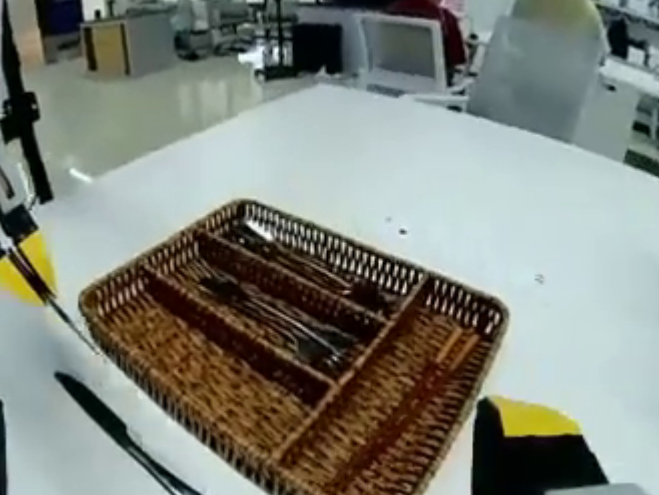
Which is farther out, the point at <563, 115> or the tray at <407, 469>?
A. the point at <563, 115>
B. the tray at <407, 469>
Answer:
A
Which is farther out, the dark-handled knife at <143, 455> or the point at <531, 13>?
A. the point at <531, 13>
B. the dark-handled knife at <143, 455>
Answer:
A
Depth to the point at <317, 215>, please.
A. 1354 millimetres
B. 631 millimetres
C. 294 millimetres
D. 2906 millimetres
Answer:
B
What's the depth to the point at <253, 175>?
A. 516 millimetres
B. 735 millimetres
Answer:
B
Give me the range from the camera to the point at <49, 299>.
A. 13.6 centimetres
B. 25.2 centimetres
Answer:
B
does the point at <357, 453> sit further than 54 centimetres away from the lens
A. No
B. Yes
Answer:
A
